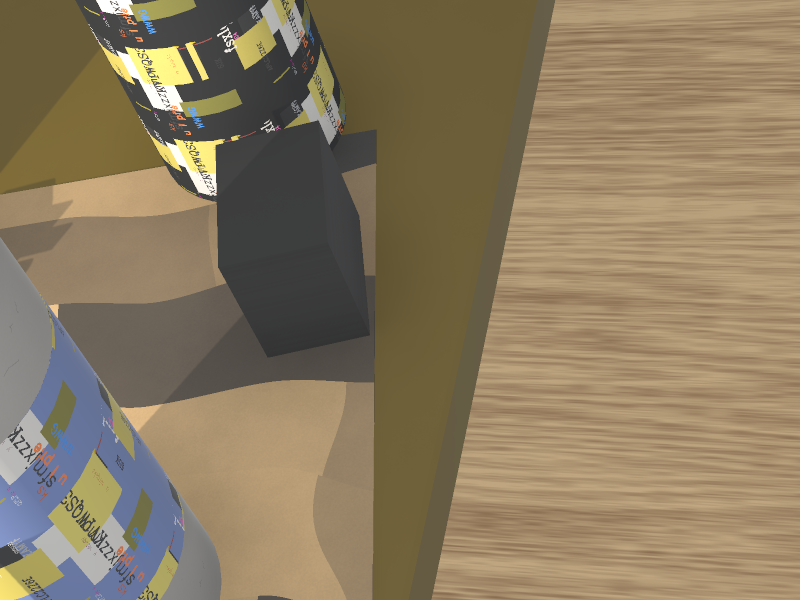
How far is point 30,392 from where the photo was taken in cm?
49.5

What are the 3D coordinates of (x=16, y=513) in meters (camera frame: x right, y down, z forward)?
(-0.115, 0.064, 0.510)

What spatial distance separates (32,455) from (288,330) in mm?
184

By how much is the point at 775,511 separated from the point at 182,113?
2.764 feet

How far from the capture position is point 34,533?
52.0cm

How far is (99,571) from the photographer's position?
550 millimetres

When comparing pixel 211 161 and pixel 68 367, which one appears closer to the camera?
pixel 68 367

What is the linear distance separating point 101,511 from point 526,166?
1.17m

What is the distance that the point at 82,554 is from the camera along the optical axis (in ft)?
1.77

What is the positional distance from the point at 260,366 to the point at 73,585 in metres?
0.16

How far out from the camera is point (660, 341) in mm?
1514

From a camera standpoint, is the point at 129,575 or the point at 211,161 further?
the point at 211,161

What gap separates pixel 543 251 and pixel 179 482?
98.0 centimetres

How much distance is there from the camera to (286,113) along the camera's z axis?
70.1 centimetres

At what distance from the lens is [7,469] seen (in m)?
0.50

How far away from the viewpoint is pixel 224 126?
69.2 cm

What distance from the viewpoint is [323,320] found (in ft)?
2.19

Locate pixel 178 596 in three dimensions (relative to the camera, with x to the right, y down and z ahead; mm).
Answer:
(-77, 103, 593)

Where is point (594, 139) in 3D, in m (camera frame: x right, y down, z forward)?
(0.191, -0.158, 1.673)

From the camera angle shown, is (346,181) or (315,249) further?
(346,181)

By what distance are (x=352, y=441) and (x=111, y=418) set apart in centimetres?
12.8

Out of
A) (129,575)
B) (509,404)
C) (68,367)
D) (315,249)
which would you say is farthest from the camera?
(509,404)

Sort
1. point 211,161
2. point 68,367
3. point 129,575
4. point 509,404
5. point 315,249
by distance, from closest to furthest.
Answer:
point 68,367, point 129,575, point 315,249, point 211,161, point 509,404
